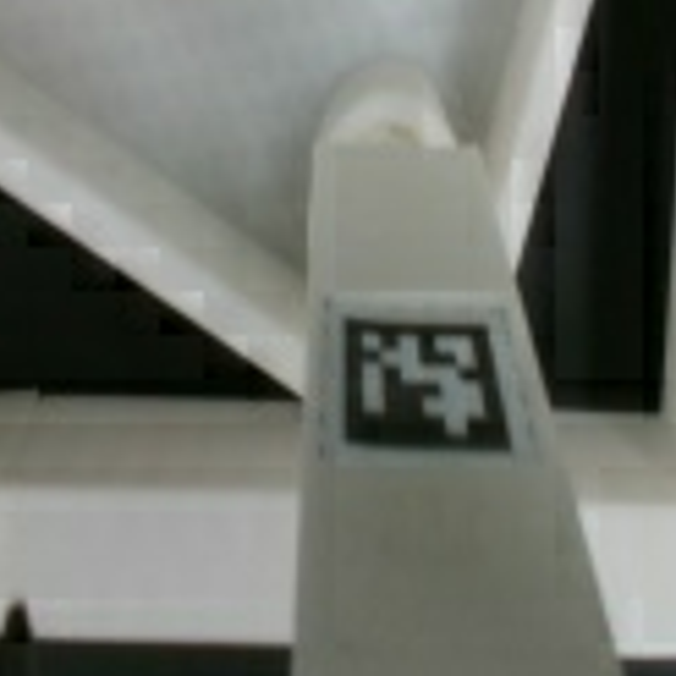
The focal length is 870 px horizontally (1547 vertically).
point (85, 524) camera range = 18.7 centimetres.
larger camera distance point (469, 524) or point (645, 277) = Point (645, 277).
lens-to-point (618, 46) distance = 19.7 centimetres.
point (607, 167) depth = 20.2 centimetres.
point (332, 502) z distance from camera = 9.4 centimetres.
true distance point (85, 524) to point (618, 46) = 13.3 centimetres.
